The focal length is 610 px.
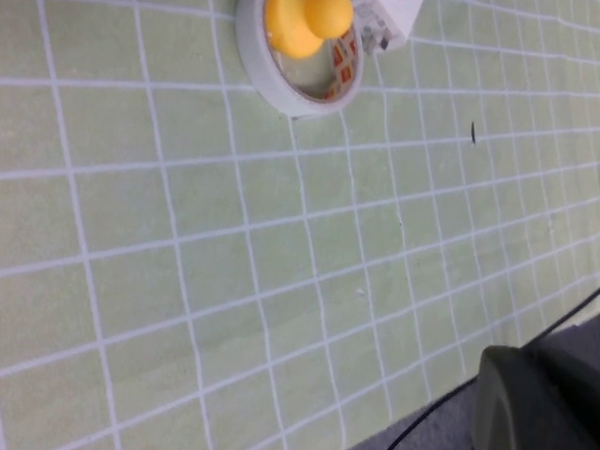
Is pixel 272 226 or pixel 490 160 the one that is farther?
pixel 490 160

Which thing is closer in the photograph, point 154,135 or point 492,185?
point 154,135

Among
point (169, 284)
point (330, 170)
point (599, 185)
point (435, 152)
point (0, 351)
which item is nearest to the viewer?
point (0, 351)

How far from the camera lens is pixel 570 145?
680mm

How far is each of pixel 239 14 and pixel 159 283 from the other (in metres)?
0.16

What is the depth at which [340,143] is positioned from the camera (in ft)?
1.36

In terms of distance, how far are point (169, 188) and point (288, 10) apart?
0.415 feet

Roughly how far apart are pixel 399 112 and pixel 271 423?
24.7 cm

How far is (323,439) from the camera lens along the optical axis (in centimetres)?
37.3

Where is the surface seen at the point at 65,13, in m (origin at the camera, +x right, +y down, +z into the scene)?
(-0.109, -0.099, 0.290)

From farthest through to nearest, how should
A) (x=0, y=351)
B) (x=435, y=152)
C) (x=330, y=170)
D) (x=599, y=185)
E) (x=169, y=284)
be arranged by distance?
(x=599, y=185) → (x=435, y=152) → (x=330, y=170) → (x=169, y=284) → (x=0, y=351)

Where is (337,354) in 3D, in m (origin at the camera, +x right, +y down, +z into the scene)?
(0.024, 0.082, 0.389)

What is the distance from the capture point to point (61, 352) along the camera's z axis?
26.8cm

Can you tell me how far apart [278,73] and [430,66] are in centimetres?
19.1

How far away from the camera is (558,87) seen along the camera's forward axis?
674 mm

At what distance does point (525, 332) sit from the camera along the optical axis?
566 mm

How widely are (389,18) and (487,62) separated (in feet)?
0.61

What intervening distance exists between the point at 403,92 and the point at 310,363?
0.727 ft

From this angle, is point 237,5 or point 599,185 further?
point 599,185

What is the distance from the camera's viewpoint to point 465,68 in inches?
21.30

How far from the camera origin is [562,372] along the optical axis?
0.327 feet

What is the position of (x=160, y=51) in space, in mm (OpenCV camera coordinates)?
(-73, -91, 324)

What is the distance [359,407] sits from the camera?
1.306 ft
